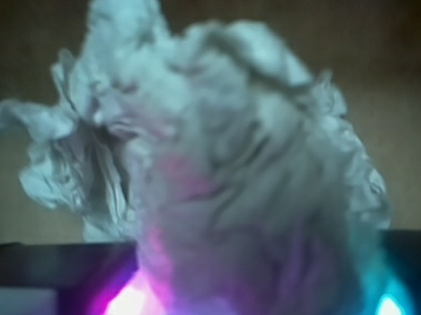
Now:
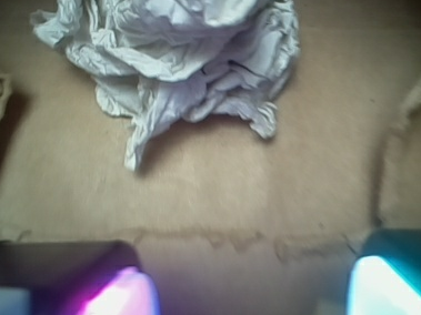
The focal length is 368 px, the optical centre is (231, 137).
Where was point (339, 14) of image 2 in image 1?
[420, 130]
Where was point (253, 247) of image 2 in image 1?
out of view
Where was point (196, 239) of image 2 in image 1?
out of view
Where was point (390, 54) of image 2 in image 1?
out of view
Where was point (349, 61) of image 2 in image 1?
out of view
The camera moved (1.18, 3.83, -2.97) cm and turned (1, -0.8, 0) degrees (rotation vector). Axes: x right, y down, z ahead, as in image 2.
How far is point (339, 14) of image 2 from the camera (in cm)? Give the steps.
Same point in image 1: (420, 130)
Lens distortion: small
With the camera's turn undone = (420, 130) rotated by (-1, 0.8, 0) degrees = (427, 136)
Disparity in y = 136 - 14 = 122 px
Pixels from centre = 136 - 137 = -1 px
Depth = (focal length * move down - pixels from centre * move ahead) / disparity = (368 * 3.83 - (-1) * (-2.97)) / 122 = (1409.44 - 2.97) / 122 = 1406.47 / 122 = 11.5 cm
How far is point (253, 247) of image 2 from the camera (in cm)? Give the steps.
Same point in image 1: out of view, so can't triangulate
Depth by eye ≈ 9.7 cm
